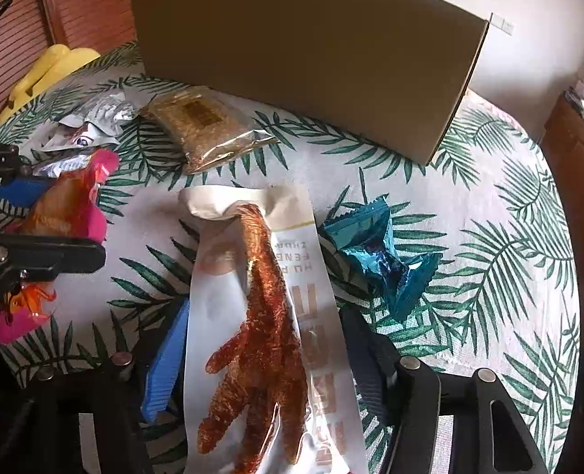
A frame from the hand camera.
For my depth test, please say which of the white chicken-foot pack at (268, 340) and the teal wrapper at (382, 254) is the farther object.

the teal wrapper

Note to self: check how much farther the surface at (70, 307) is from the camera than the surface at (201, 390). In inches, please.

roughly 0.9 inches

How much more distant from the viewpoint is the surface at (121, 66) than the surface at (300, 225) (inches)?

roughly 5.2 inches

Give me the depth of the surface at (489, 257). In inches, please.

roughly 6.2 inches

